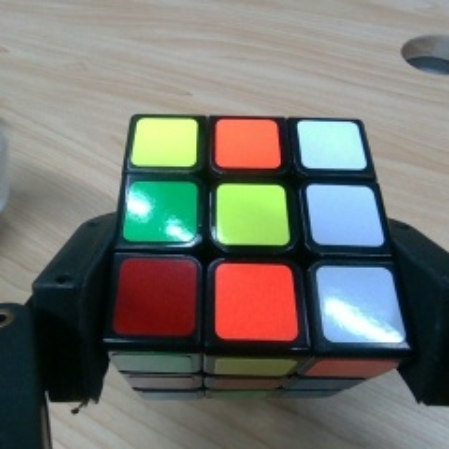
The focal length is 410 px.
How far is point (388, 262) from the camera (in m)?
0.076
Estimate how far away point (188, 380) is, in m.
0.087
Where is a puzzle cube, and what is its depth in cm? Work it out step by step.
Location: (249, 216)
Opposite edges: (113, 256), (391, 256)
Size in the image = 391 − 113 = 278 px
Real size ≈ 5.2 cm
Distance from the camera = focal length × real size / size in the image = 410 × 5.2 / 278 = 7.7 cm
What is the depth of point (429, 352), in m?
0.068
